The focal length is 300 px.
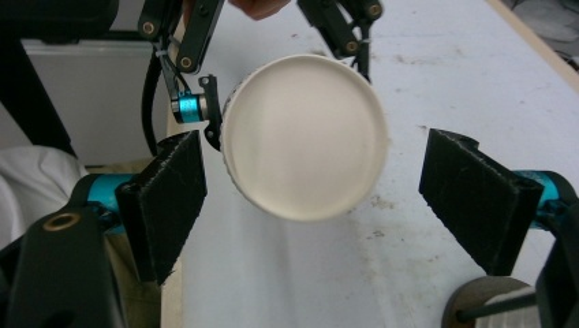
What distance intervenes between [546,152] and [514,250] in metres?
0.350

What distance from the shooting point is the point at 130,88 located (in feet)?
3.917

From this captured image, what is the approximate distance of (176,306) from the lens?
0.211m

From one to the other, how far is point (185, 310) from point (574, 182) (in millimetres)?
394

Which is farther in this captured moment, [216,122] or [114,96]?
[114,96]

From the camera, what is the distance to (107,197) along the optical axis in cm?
7.6

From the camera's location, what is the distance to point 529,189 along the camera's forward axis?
0.066 metres

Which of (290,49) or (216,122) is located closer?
(216,122)

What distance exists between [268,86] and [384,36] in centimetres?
37.7

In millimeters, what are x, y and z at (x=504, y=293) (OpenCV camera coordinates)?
(165, 100, 226)

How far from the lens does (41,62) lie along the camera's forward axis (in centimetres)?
122.1

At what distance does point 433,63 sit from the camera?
401 millimetres

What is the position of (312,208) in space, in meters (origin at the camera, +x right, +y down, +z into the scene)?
(0.009, 0.018, 0.119)

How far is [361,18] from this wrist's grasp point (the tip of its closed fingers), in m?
0.098

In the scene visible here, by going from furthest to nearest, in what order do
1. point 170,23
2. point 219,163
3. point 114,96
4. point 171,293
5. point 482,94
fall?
point 114,96, point 482,94, point 219,163, point 171,293, point 170,23

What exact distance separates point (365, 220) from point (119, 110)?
1.149 metres

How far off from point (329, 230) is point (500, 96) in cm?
30.2

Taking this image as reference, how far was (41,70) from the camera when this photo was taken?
1.196m

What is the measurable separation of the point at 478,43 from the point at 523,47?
7.2 centimetres

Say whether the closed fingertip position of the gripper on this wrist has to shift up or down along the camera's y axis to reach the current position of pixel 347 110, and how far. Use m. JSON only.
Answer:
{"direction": "up", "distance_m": 0.027}

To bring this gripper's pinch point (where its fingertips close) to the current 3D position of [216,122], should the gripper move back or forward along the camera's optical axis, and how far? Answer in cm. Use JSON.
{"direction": "forward", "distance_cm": 4.6}

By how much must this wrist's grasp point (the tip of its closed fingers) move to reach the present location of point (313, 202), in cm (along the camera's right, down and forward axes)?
(0.1, 0.9, 0.6)

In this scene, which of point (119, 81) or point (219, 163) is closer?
point (219, 163)

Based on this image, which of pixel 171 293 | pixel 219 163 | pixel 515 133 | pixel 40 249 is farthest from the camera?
pixel 515 133

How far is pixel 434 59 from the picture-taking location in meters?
0.406

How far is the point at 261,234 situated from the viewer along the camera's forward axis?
246 mm

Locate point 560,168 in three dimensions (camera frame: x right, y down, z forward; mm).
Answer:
(292, 6, 317)
